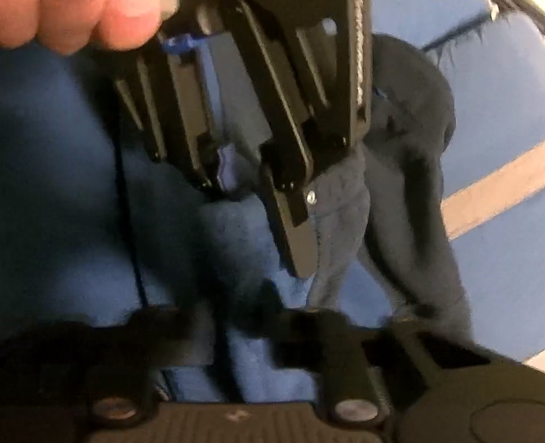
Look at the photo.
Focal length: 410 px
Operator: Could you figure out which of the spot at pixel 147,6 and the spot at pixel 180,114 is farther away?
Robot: the spot at pixel 180,114
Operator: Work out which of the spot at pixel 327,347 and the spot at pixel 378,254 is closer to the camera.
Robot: the spot at pixel 327,347
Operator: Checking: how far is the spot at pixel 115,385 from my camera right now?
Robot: 6.2 centimetres
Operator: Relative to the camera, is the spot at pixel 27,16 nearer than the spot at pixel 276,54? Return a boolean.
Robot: true
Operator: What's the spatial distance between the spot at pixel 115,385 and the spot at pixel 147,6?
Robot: 11.0 centimetres
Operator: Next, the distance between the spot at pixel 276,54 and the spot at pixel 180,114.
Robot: 5.4 centimetres
